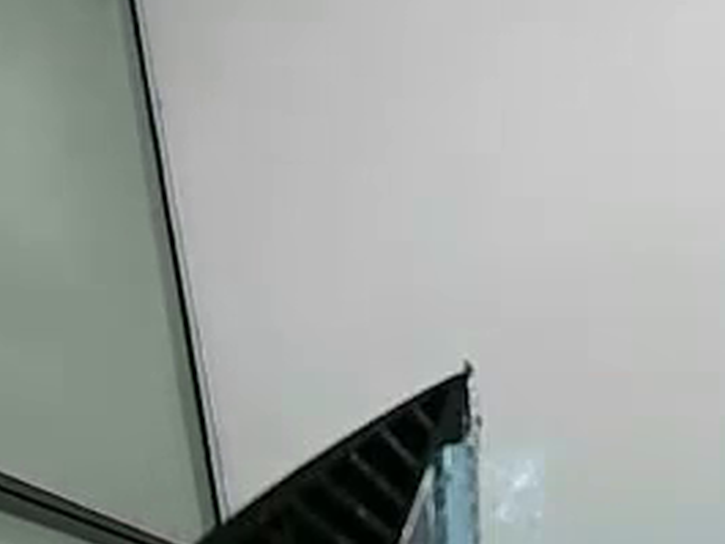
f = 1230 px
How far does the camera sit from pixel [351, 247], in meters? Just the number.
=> 1.930
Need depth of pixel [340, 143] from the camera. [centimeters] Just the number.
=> 197.5
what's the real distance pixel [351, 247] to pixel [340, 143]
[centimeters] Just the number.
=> 17.3
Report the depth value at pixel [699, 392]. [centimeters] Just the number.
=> 175.4
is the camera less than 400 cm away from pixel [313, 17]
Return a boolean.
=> true
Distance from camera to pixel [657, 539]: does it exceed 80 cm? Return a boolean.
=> true
